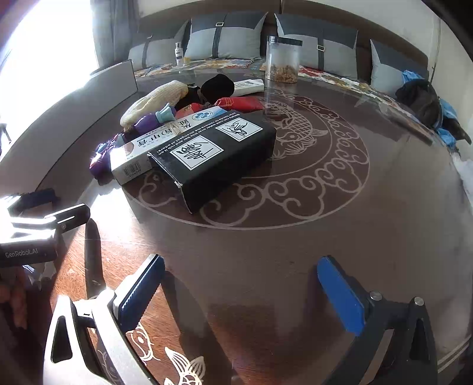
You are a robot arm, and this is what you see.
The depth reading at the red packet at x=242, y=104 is 21.3 centimetres.
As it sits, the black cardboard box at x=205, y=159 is 3.5 centimetres tall.
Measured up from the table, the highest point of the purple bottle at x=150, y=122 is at 3.9 centimetres.
